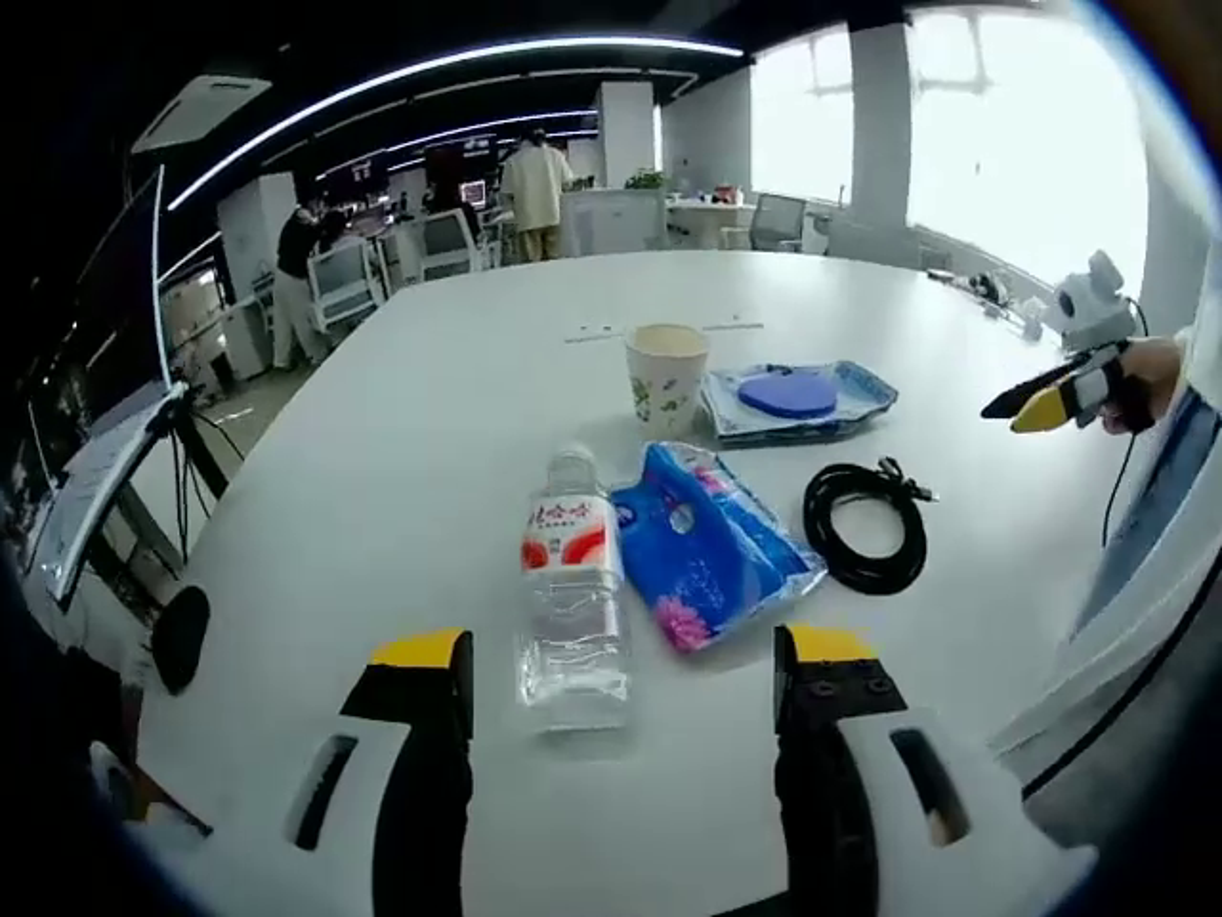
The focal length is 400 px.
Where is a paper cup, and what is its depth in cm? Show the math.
Pixel: (667, 375)
Edges: (631, 381), (701, 381)
Size in pixels = 701 − 631 = 70 px
Real size ≈ 5.6 cm
Distance = focal length × real size / size in pixels = 400 × 5.6 / 70 = 32.0 cm
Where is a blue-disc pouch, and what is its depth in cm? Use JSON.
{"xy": [799, 398], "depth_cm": 36.5}
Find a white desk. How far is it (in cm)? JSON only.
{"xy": [382, 459], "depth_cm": 34.1}
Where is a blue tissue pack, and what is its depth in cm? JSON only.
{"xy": [711, 545], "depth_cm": 23.1}
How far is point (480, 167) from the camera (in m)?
2.60
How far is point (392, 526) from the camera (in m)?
0.28
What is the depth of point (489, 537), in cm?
26.8
